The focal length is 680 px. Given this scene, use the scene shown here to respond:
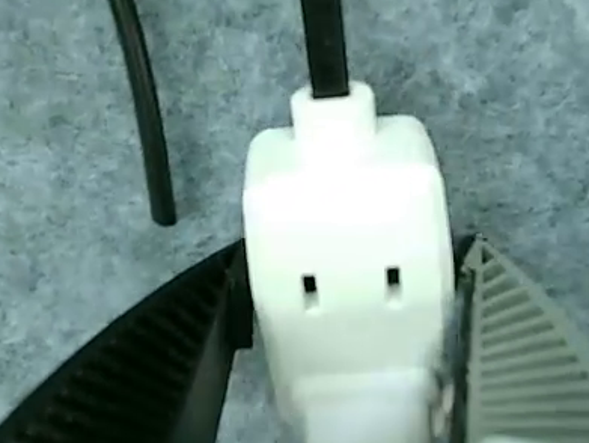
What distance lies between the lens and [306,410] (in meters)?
0.110

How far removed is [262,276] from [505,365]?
0.120 feet

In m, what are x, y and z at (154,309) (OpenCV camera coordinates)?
(-0.022, 0.014, 0.107)

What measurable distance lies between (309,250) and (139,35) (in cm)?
4.1

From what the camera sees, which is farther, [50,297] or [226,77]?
[50,297]

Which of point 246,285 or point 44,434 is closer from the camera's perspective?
point 44,434

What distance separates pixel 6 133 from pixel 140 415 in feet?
0.175

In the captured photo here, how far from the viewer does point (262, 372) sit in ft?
0.452

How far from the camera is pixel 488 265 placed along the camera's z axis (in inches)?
4.43

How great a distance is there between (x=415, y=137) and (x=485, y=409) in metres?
0.038

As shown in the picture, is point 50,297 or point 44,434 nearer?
point 44,434

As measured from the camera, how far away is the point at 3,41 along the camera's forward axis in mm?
105

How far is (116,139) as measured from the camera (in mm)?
113

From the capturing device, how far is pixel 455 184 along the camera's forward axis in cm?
11.6

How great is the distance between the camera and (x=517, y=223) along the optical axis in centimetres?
12.0

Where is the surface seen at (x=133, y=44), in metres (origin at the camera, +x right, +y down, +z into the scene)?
(-0.024, -0.026, 0.100)

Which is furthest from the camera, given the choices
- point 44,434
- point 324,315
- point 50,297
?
point 50,297

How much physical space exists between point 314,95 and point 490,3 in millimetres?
31

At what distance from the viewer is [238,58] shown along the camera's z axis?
10.5cm

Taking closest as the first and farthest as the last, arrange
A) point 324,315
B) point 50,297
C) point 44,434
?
point 44,434 → point 324,315 → point 50,297

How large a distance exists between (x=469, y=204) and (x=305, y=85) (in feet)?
0.117

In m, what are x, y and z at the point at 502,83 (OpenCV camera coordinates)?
(0.033, -0.022, 0.107)

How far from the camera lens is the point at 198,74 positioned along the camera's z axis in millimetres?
107
